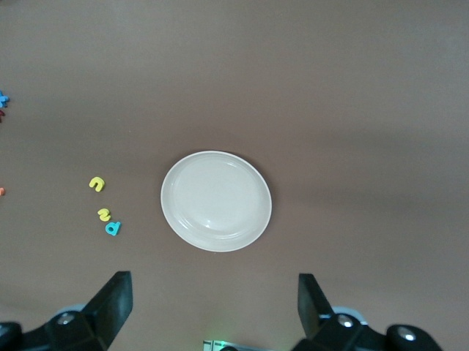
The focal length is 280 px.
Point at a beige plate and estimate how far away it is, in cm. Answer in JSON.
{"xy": [216, 201], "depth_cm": 52.0}
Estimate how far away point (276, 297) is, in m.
0.590
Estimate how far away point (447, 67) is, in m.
0.404
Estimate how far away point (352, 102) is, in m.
0.436
